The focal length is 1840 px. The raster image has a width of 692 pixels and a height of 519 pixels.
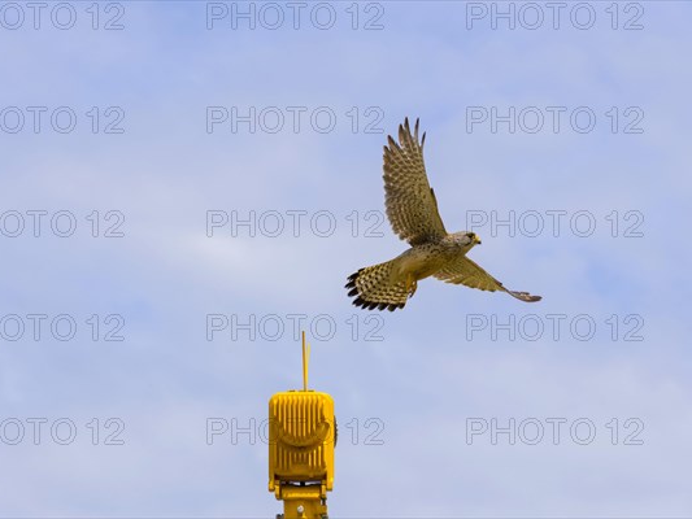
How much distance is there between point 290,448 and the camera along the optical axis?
21605 millimetres

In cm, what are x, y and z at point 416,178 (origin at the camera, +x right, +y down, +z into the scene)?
(99, -114, 2598)

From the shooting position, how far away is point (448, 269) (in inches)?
1060

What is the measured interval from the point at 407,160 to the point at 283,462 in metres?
6.06

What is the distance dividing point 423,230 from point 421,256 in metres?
0.38

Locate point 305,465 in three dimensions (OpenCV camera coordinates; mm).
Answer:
(-472, 2412, 21575)

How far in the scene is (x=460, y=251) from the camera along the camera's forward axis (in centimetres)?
2612

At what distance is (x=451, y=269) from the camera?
26.9 m

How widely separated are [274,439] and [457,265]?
6.06 m

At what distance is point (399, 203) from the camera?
26.2 meters

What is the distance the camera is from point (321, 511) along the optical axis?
21467 millimetres

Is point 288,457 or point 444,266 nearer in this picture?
point 288,457

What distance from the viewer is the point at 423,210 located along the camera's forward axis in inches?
1026

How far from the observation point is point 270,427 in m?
21.7

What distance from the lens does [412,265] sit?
85.7 feet

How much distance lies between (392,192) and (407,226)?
55 cm

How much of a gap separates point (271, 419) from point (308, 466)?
0.69 metres

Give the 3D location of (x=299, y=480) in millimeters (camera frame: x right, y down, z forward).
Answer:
(-550, 2604, 21653)

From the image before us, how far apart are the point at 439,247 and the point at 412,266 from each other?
0.49 meters

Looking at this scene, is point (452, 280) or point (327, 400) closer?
point (327, 400)

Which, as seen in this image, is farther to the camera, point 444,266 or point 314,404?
point 444,266
